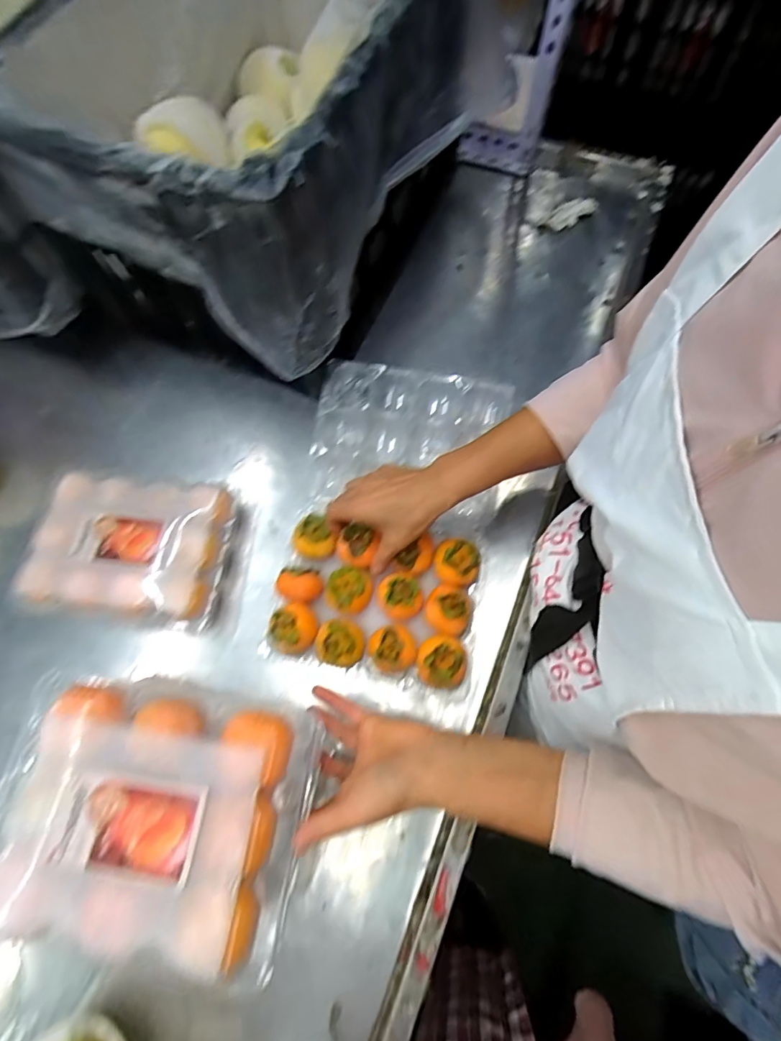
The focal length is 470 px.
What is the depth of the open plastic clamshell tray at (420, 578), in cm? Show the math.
Edge pixels: (425, 371), (370, 671)
Real size ≈ 33.9 cm
Apparent size = sqrt((425 - 370)^2 + (671 - 371)^2) = 305 px
Distance from the camera = focal length * real size / apparent size = 470 * 33.9 / 305 = 52.2 cm
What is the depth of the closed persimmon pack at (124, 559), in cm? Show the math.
Edge pixels: (33, 533), (228, 557)
Real size ≈ 21.9 cm
Apparent size = sqrt((228 - 33)^2 + (557 - 533)^2) = 196 px
Distance from the camera = focal length * real size / apparent size = 470 * 21.9 / 196 = 52.5 cm
